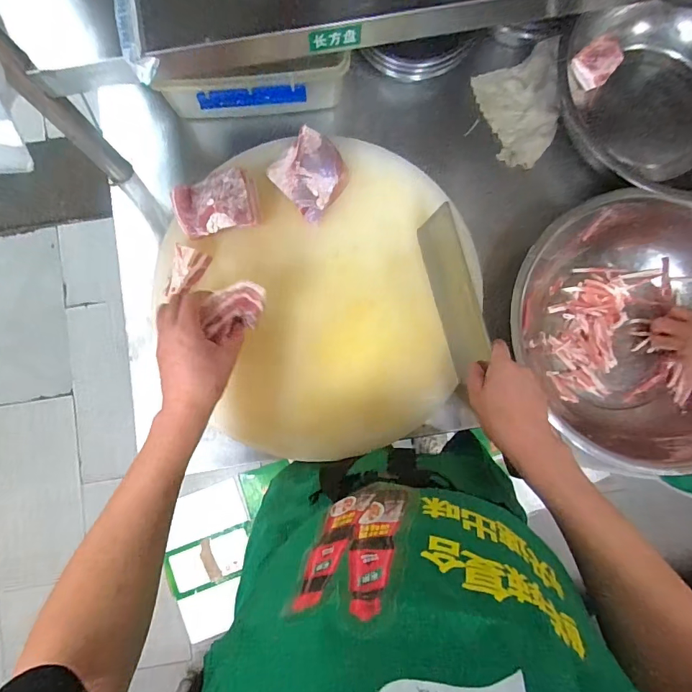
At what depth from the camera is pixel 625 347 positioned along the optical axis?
2.238 ft

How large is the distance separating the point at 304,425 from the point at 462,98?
0.609 m

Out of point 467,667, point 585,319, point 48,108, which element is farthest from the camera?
point 585,319

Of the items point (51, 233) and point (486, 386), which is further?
point (51, 233)

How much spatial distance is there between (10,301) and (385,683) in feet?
5.795

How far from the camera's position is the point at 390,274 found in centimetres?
60.8

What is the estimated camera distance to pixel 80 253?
154.1 cm

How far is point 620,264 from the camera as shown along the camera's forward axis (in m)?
0.689

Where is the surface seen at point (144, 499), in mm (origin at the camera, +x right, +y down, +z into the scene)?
(-192, 146, 411)

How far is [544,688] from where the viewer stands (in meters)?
0.214

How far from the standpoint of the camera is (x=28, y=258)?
1.524 m

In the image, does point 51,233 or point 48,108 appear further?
point 51,233

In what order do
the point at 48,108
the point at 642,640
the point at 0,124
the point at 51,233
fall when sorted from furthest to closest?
the point at 51,233 > the point at 48,108 > the point at 0,124 > the point at 642,640

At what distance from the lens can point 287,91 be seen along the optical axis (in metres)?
0.639

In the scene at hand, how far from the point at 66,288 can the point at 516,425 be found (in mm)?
1601

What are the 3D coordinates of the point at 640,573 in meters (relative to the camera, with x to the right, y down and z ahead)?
(0.256, 0.198, 0.376)

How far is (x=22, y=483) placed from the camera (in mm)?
1496

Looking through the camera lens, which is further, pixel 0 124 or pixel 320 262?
pixel 320 262

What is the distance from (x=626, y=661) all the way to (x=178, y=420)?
470 millimetres

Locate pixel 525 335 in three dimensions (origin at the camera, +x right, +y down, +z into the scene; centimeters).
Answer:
(27.6, -1.6, 66.4)

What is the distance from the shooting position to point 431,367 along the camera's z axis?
0.606m

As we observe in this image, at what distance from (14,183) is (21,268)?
11.99 inches

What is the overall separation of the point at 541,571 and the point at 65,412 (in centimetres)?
162.4
